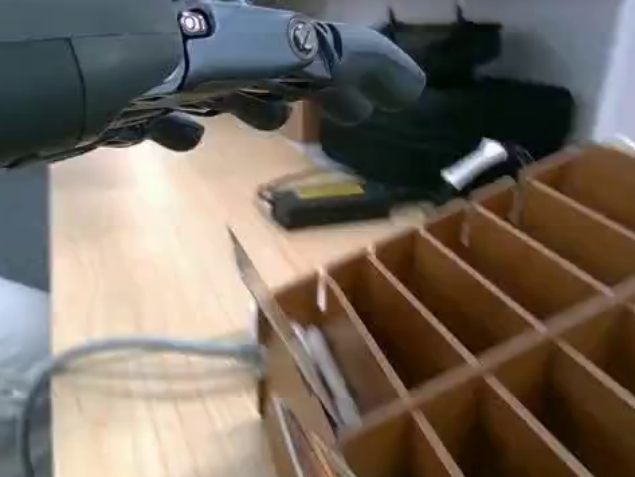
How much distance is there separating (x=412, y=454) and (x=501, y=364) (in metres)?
0.04

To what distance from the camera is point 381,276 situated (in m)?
0.25

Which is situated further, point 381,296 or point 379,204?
point 379,204

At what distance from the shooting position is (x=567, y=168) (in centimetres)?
26.7

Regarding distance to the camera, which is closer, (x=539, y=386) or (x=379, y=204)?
(x=539, y=386)

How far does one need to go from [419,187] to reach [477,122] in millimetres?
83

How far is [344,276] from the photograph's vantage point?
272mm

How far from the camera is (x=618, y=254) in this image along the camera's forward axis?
0.22 m

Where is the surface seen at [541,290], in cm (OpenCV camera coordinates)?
(8.4, 2.0, 22.3)

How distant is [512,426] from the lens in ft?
0.54

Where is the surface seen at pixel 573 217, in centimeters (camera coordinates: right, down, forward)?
(10.3, -0.8, 24.0)

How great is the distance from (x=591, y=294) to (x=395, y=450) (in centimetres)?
8.4

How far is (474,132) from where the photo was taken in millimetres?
589

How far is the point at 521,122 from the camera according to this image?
60.7 centimetres

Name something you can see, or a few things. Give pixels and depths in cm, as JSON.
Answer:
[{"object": "organizer", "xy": [559, 351], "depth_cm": 17.8}]

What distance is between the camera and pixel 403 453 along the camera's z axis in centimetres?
18.0

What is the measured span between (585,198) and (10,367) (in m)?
0.81
